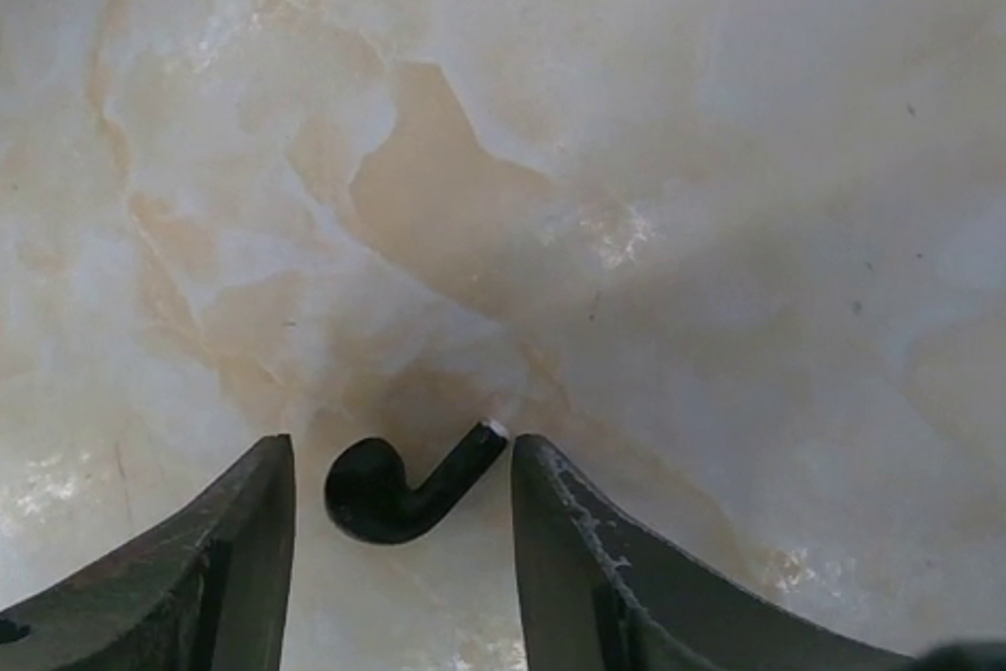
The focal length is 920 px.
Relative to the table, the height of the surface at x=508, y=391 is 0.000 m.
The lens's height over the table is 0.146 m.
